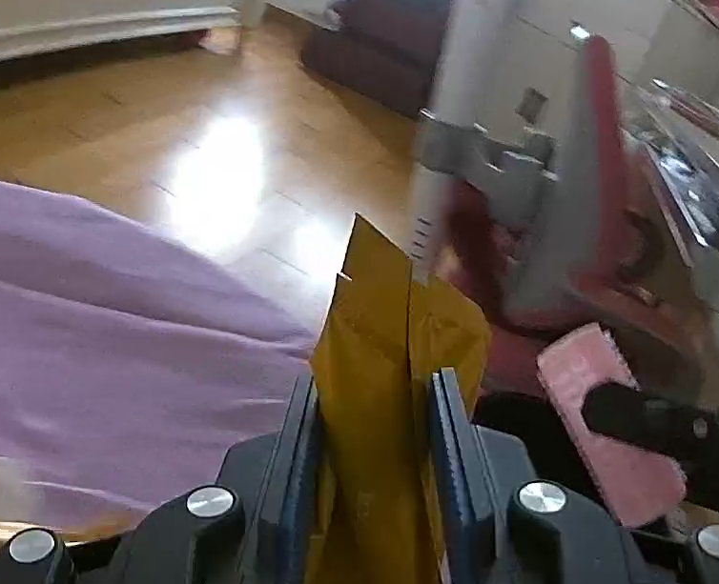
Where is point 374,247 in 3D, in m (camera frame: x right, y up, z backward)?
(0.003, 0.008, -0.111)

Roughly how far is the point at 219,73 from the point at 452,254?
1.893m

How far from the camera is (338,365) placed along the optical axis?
10.6 cm

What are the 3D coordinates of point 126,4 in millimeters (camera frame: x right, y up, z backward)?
(-828, 993, -1762)

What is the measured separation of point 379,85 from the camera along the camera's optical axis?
269.6cm

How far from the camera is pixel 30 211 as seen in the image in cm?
33.2

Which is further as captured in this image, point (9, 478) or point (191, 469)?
point (191, 469)

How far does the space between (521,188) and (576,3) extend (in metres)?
1.959

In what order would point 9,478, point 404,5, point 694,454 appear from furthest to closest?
1. point 404,5
2. point 9,478
3. point 694,454

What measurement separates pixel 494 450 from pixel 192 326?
25.7 centimetres

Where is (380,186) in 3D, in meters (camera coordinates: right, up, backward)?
(0.076, 0.375, -2.059)

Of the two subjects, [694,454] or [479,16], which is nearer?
[694,454]

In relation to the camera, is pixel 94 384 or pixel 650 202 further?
pixel 650 202

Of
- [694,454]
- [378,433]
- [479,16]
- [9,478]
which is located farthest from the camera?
[479,16]

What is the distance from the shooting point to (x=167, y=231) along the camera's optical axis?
137.5cm

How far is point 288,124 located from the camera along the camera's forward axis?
2.176 m

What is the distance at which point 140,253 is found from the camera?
0.350m

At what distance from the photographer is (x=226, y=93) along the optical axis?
217.4 cm

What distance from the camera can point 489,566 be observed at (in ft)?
0.224

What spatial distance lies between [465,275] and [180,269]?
524 millimetres

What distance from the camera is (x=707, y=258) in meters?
0.544

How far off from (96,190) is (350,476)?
145.9cm

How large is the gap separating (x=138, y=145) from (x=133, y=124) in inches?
5.58
